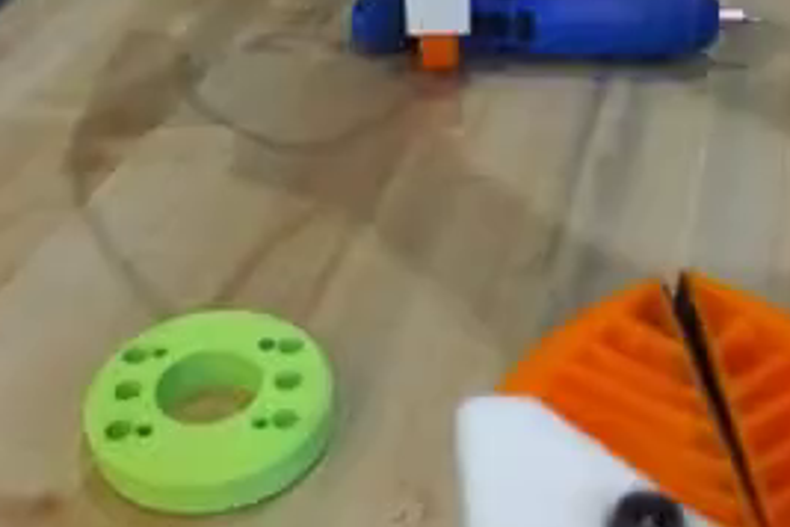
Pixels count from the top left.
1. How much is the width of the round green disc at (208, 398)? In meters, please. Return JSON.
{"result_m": 0.085}
